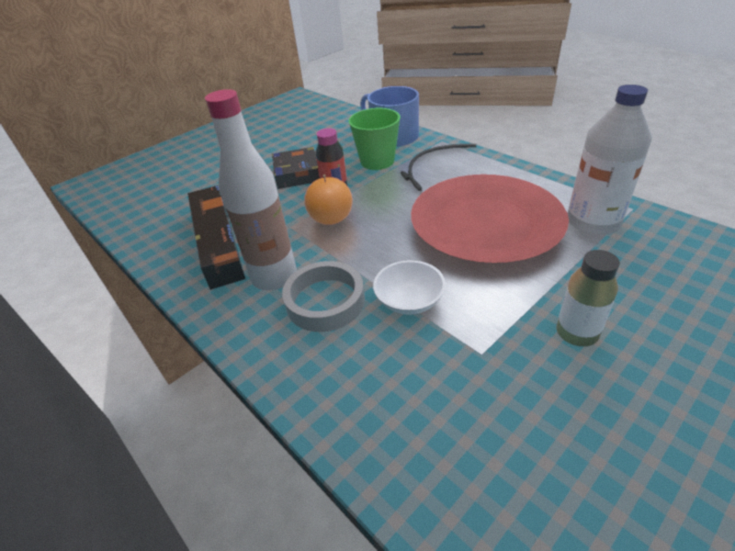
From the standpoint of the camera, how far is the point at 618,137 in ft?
1.694

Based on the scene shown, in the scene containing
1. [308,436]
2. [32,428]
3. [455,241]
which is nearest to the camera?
[308,436]

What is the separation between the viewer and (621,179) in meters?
0.542

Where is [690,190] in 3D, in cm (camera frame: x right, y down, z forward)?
(118.1, -31.1, 167.4)

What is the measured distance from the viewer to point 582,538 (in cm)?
33.9

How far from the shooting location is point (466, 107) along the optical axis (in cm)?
237.9

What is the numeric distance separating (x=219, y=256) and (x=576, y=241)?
454 mm

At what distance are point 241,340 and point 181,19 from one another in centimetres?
67.8

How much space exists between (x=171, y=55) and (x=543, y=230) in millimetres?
751

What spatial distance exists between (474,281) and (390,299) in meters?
0.105

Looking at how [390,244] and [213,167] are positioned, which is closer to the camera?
[390,244]

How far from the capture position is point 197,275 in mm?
604

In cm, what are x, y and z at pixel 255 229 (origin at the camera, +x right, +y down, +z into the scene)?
(-12.4, -5.1, 50.7)

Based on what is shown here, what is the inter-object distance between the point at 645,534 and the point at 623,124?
16.11 inches

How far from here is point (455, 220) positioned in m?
0.638

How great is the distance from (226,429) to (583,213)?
0.925m

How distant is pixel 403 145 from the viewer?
82.7cm

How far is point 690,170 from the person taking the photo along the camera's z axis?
1772 mm

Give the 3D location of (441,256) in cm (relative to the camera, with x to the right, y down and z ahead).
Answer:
(9.5, -2.4, 59.0)

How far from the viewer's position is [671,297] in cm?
50.7

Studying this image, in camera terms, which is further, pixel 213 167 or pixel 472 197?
pixel 213 167

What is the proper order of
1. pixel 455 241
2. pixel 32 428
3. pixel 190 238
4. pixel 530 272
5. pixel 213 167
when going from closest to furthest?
pixel 32 428
pixel 530 272
pixel 455 241
pixel 190 238
pixel 213 167

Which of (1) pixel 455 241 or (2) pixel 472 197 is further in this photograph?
(2) pixel 472 197
